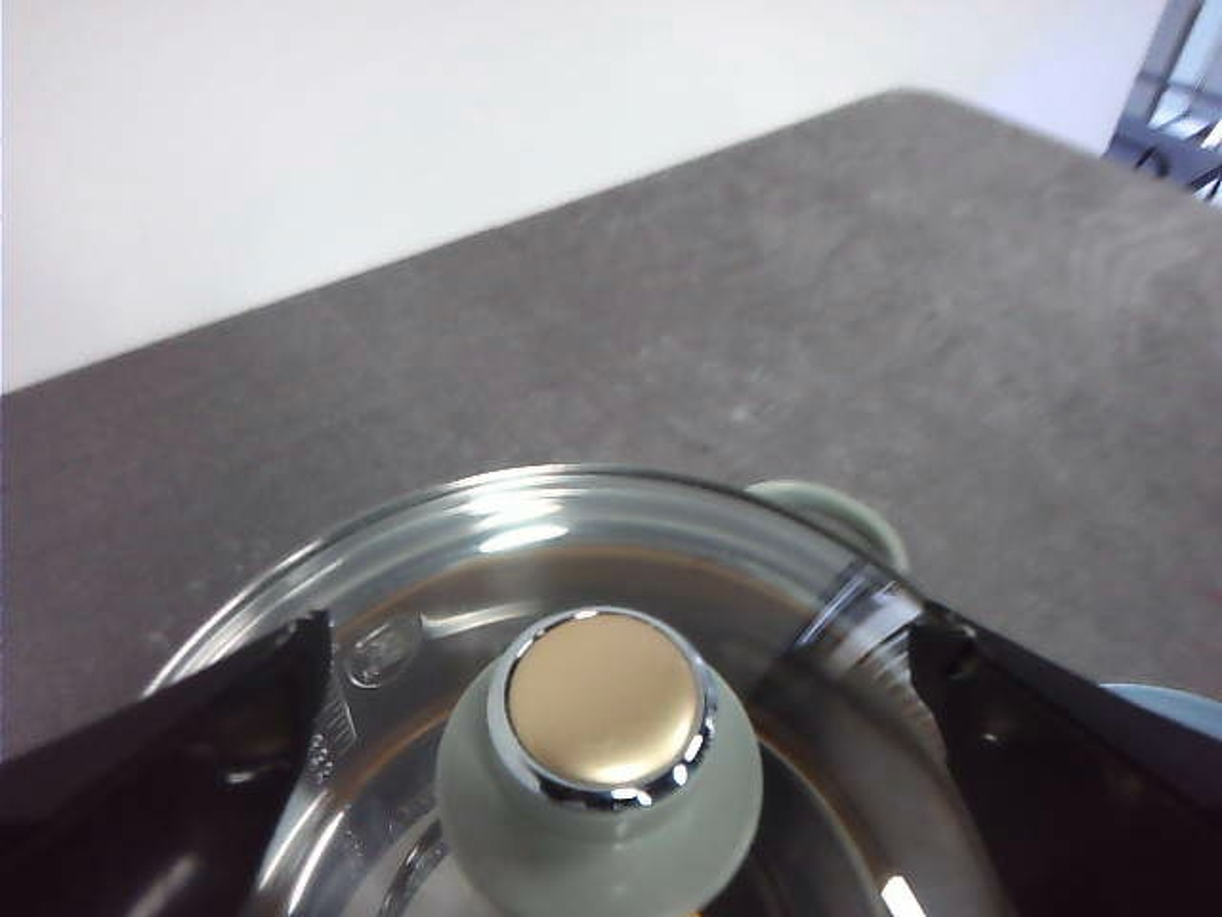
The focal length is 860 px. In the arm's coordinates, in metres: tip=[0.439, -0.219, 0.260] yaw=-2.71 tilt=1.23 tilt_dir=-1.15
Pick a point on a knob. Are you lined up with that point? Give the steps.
Knob: at (600, 755)
Where the gripper would land if it went straight down: (620, 814)
Gap right in the image ~ -0.004 m
Gap up in the image ~ 0.011 m
Image right, in the arm's axes = (cos(yaw), sin(yaw)) = (cos(-2.71), sin(-2.71)) = (-0.908, -0.418)
Image up, in the arm's axes = (-sin(yaw), cos(yaw)) = (0.418, -0.908)
Move = gap right * image right + gap up * image up = -0.004 * (-0.908, -0.418) + 0.011 * (0.418, -0.908) = (0.008, -0.008) m
Target = tip + move = (0.439, -0.219) + (0.008, -0.008) = (0.447, -0.227) m
Distance to move = sqrt(0.008**2 + (-0.008)**2) = 0.011 m
Lined up (within 0.02 m)? 0.011 < 0.02, so yes
